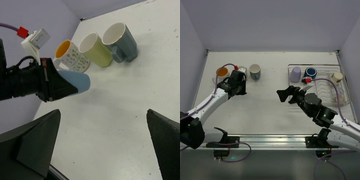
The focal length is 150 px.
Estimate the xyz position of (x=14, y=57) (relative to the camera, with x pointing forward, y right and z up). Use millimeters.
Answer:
(689, -334, 144)

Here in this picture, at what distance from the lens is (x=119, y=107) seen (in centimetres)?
43.5

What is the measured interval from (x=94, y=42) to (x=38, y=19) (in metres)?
0.424

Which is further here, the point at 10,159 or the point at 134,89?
the point at 134,89

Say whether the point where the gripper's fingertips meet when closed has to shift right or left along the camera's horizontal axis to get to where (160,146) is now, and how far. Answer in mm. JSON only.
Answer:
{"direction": "right", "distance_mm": 42}

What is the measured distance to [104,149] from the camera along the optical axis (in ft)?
1.332

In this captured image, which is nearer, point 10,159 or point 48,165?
point 10,159

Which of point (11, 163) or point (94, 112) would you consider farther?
point (94, 112)

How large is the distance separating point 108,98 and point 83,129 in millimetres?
129

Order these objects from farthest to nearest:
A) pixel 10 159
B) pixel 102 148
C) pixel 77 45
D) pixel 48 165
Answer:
pixel 77 45 > pixel 102 148 > pixel 48 165 > pixel 10 159

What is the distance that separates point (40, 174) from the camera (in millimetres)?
106

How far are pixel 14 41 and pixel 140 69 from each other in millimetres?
563

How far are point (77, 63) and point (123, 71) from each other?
19.4 cm

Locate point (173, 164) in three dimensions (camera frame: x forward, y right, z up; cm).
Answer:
(8.8, 5.3, -4.8)

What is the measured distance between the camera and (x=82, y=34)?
773 millimetres

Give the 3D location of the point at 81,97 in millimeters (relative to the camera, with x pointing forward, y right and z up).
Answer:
(567, -32, -28)

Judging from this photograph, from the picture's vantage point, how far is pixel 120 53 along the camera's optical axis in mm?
422

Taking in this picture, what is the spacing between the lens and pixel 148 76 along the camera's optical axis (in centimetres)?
41.6

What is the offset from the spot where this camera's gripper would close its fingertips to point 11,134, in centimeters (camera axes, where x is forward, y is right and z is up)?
(-6.3, -5.6, -0.5)

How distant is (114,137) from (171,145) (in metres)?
0.326

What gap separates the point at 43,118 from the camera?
116 mm

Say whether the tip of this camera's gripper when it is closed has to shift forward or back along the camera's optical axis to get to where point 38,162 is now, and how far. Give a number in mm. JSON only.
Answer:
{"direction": "back", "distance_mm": 46}

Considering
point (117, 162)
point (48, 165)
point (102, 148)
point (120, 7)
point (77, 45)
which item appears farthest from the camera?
point (77, 45)

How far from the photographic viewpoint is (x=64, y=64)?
23.17 inches

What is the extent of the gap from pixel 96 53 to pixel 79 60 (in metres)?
0.119

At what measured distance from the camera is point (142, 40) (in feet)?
1.607

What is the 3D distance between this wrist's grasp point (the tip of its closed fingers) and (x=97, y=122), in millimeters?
325
